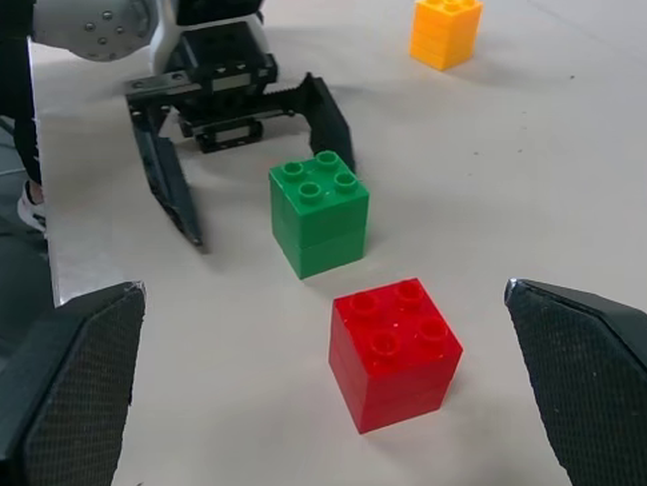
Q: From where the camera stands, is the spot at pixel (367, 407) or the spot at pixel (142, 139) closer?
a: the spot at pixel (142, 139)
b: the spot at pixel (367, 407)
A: b
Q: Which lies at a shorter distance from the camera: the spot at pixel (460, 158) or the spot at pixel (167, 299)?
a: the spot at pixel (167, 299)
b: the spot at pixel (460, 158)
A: a
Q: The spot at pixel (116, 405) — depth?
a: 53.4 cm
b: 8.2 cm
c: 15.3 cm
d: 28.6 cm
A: b
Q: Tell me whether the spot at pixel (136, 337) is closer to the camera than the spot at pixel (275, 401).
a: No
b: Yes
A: b
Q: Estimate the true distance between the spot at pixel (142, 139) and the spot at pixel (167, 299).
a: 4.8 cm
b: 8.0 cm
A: b
